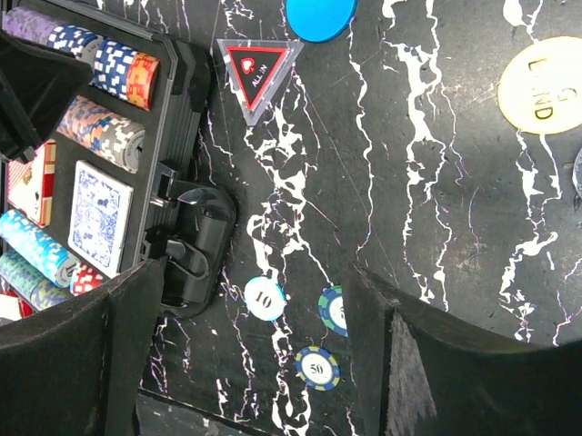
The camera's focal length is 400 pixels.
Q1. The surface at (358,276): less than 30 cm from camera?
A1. yes

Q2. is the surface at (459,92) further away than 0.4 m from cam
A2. no

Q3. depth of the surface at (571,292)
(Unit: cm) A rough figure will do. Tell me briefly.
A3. From the lens, the surface at (571,292) is about 24 cm away.

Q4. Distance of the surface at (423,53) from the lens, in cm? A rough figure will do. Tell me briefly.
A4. The surface at (423,53) has a depth from the camera of 25 cm.

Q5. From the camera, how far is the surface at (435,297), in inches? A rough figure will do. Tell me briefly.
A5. The camera sees the surface at (435,297) at a depth of 11 in.

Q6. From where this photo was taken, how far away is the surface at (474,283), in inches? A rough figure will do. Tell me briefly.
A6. Along the camera's viewing axis, the surface at (474,283) is 10 in out.

